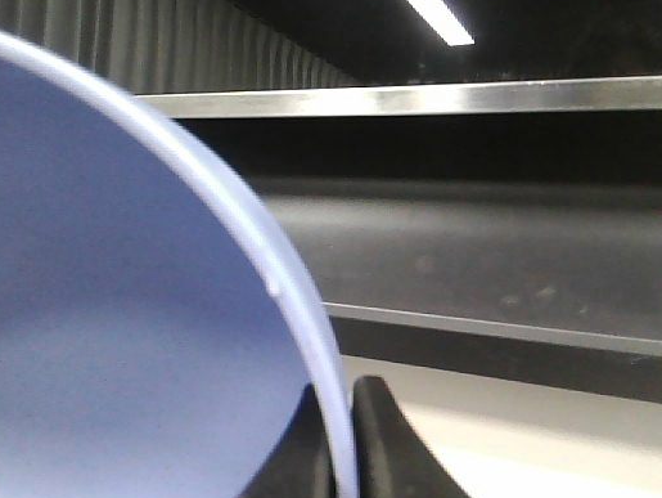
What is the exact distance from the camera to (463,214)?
349 mm

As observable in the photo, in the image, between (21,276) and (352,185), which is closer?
(21,276)

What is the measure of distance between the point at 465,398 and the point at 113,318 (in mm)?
263

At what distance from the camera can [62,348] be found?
0.154 m

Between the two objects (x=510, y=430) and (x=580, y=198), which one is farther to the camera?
(x=510, y=430)

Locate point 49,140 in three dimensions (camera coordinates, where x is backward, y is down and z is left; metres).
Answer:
(-0.125, -0.021, 0.055)

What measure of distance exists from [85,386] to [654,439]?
0.966 feet

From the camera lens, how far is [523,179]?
34.3cm

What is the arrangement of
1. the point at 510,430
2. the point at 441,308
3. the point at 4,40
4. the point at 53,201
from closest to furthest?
the point at 4,40 < the point at 53,201 < the point at 441,308 < the point at 510,430

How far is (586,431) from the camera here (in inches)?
13.39

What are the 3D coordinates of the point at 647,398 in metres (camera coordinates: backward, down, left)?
(-0.274, 0.065, -0.139)

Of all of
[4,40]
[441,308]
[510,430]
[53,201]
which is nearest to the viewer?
[4,40]

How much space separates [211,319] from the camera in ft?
0.466

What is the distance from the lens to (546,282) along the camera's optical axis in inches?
12.39

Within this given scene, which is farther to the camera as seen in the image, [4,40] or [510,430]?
[510,430]

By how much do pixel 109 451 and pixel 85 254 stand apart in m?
0.048

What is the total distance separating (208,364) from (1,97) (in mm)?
69

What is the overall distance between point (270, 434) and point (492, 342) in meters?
0.184

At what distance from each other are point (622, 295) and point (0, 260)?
0.872ft

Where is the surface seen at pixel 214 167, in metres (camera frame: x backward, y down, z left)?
(-0.094, -0.012, 0.017)

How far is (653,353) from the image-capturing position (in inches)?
10.74

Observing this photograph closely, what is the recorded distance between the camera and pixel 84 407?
0.508 ft

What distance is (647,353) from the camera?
274 millimetres
